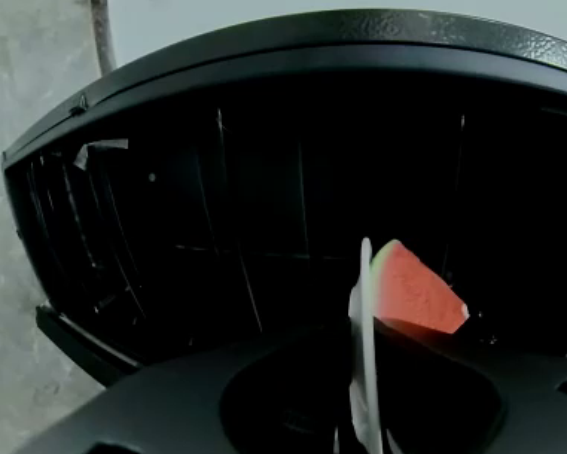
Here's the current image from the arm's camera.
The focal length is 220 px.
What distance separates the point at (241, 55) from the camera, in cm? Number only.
11.0
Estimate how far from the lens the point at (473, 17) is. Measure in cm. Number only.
5.6
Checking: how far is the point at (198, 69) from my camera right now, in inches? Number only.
4.7
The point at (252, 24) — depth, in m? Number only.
0.100
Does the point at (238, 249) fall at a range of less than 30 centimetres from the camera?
No.
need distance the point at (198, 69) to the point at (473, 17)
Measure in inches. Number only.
6.2
